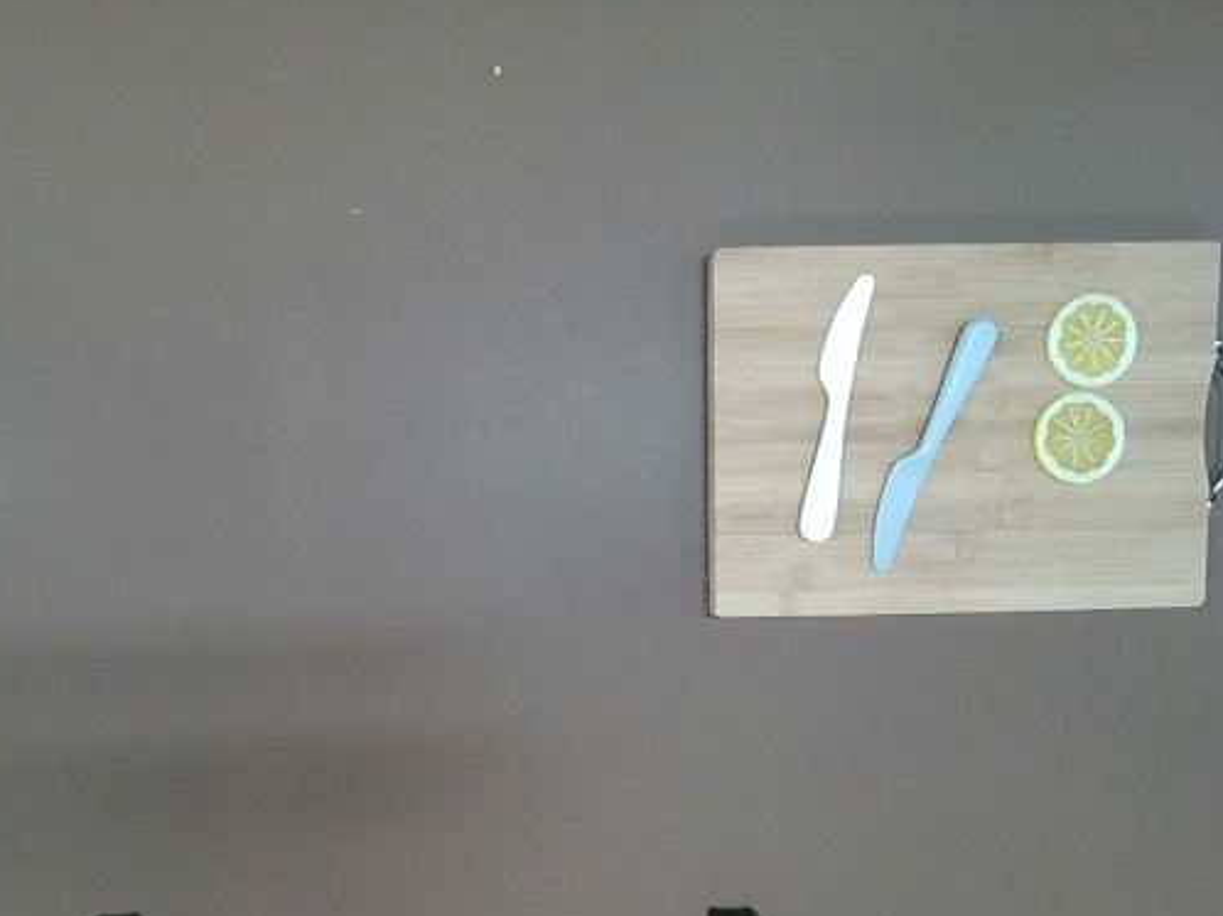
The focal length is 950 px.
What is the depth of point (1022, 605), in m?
0.628
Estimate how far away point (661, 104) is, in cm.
61.0
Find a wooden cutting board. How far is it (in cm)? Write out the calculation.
Pixel: (1000, 539)
Edges: (710, 429), (1204, 429)
Span in pixels = 1204 − 710 = 494 px
Physical span ≈ 32.7 cm
Distance from the camera = focal length × physical span / span in pixels = 950 × 32.7 / 494 = 62.9 cm
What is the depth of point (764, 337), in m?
0.610
